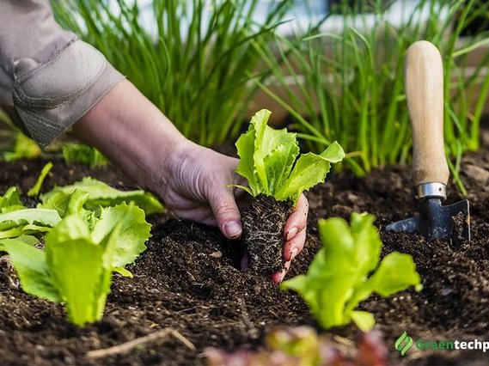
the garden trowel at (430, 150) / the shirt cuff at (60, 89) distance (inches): 13.9
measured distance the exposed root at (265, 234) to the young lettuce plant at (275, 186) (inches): 1.8
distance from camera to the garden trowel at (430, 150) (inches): 41.3
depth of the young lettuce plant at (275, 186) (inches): 40.7
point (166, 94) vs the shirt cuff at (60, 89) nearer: shirt cuff at (60, 89)
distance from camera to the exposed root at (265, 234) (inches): 40.1
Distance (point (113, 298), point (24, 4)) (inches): 12.4
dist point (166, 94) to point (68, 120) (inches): 9.1
